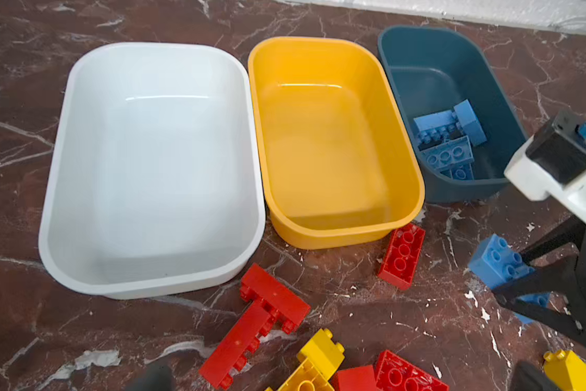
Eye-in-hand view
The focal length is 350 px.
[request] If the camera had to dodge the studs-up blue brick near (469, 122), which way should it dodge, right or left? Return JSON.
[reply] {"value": "left"}
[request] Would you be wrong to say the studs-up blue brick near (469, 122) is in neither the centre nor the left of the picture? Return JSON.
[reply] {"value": "no"}
